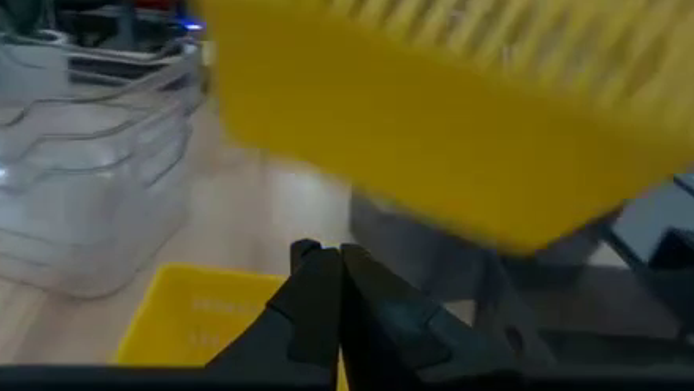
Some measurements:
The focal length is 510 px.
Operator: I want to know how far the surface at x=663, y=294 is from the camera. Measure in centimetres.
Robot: 42.6 cm
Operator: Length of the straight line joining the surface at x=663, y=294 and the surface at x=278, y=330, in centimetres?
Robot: 44.5 cm
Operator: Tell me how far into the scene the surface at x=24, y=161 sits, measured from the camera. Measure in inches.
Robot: 11.3 in
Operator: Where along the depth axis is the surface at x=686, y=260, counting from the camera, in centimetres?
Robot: 43.5 cm
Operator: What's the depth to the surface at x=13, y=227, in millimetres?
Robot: 319 mm
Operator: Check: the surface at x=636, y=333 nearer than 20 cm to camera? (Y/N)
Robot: N
